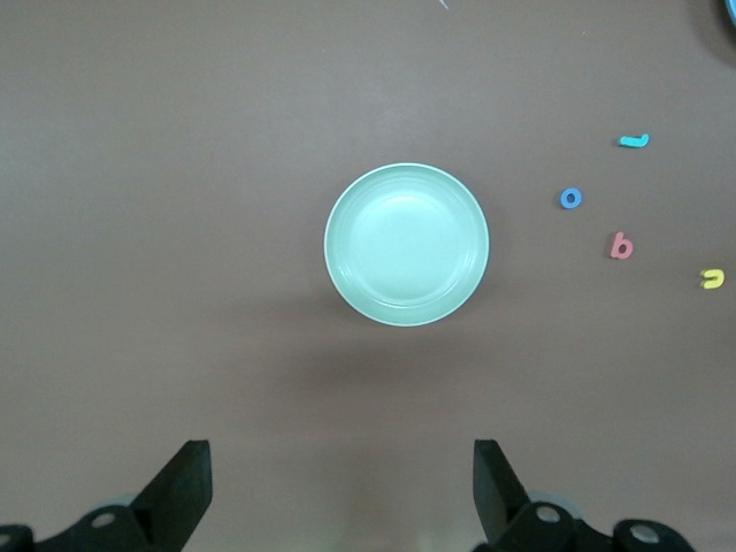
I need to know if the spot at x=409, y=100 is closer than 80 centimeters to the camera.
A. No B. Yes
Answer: B.
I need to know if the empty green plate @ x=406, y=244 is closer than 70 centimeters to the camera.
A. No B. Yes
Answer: B.
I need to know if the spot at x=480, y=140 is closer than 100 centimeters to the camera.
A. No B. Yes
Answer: B.
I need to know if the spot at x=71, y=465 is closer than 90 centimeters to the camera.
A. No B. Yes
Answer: B.
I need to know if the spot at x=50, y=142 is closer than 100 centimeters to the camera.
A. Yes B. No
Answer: A.
